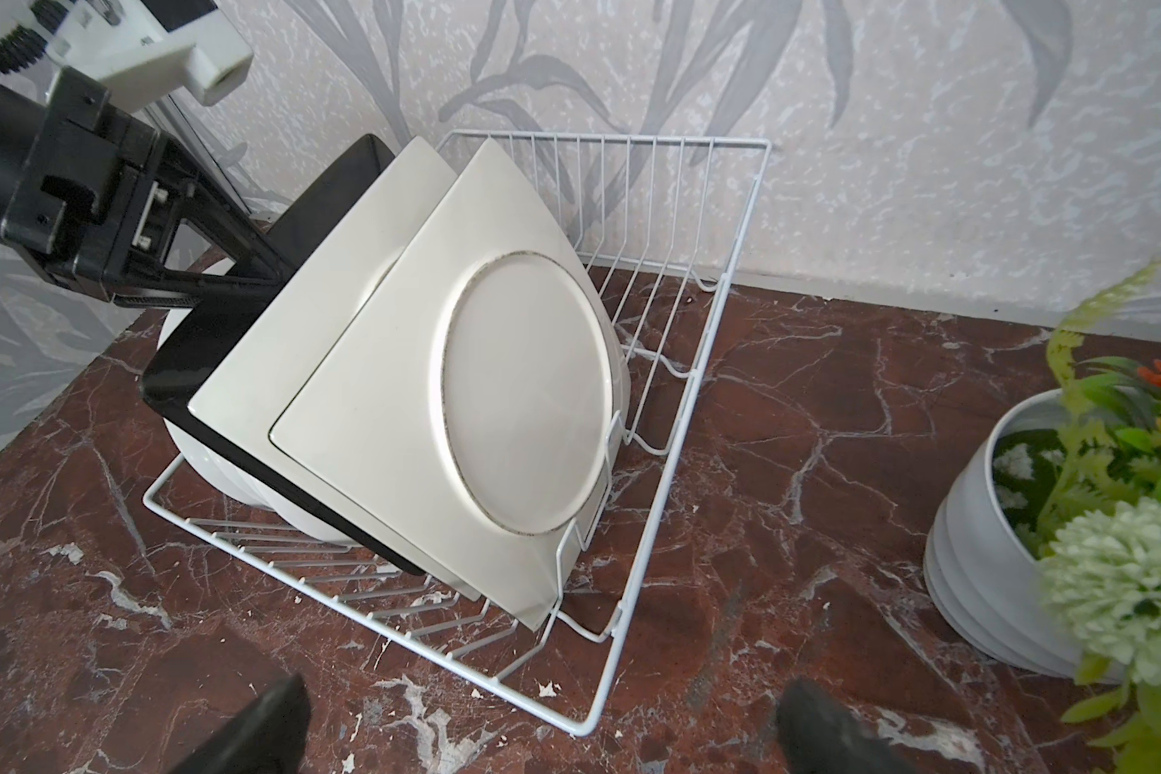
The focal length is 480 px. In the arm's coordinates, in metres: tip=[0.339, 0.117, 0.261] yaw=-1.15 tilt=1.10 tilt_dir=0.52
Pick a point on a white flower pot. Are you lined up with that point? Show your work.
White flower pot: pixel (979, 563)
Where the gripper would land if lowered vertically: (610, 762)
Error right in the picture ≈ 0.199 m
Error up in the picture ≈ 0.073 m
Picture right, in the arm's axes = (cos(yaw), sin(yaw)) = (cos(-1.15), sin(-1.15)) = (0.408, -0.913)
Picture up, in the arm's axes = (-sin(yaw), cos(yaw)) = (0.913, 0.408)
Move = error right · picture right + error up · picture up = 0.199 · (0.408, -0.913) + 0.073 · (0.913, 0.408) = (0.148, -0.152) m
Target = tip + move = (0.339, 0.117) + (0.148, -0.152) = (0.487, -0.035) m
Distance to move = √(0.148² + (-0.152)²) = 0.212 m
Lined up (within 0.02 m)? 0.212 ≥ 0.02, so no
